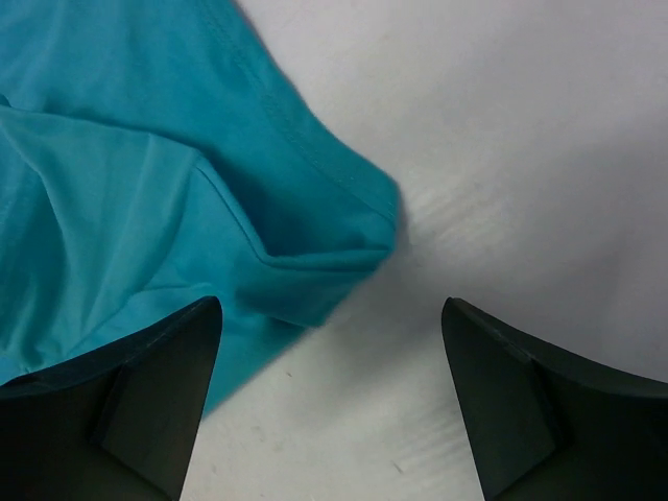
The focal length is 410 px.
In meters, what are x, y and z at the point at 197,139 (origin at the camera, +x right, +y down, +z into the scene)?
(-0.062, -0.050, 0.188)

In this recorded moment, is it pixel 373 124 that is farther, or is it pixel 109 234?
pixel 109 234

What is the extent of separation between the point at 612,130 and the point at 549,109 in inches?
0.77

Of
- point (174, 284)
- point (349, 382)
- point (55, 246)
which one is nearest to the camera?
point (349, 382)

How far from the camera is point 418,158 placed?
0.151m

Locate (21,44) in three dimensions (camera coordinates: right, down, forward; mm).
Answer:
(-184, -121, 241)

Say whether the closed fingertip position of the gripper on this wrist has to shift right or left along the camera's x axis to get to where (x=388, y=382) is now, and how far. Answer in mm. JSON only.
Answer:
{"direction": "right", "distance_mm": 25}

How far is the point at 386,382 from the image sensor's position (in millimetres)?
161

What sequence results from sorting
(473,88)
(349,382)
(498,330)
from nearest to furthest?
(498,330), (473,88), (349,382)

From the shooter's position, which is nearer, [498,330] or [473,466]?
[498,330]

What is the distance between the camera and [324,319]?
0.559 ft

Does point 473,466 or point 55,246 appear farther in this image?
point 55,246

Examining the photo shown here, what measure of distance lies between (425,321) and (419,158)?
6.1cm

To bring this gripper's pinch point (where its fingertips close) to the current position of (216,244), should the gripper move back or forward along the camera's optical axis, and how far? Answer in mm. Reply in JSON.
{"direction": "forward", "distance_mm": 31}

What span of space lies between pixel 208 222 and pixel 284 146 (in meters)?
0.048

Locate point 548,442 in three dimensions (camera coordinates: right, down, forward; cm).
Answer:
(3.9, 3.5, 7.4)

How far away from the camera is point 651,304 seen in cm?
12.5

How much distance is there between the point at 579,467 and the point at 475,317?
54 mm

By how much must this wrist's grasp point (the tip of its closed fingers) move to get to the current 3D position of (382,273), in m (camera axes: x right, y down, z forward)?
(0.023, -0.009, 0.010)

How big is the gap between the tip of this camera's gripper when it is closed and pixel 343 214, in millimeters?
35

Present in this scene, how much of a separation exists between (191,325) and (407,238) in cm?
8.2

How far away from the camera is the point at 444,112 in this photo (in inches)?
5.77

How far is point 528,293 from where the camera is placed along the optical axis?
0.139m

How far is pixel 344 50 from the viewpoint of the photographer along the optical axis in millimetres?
161

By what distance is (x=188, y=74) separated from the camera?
18.8cm

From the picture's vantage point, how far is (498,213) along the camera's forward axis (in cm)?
14.1

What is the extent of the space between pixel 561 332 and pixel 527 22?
10.3 centimetres
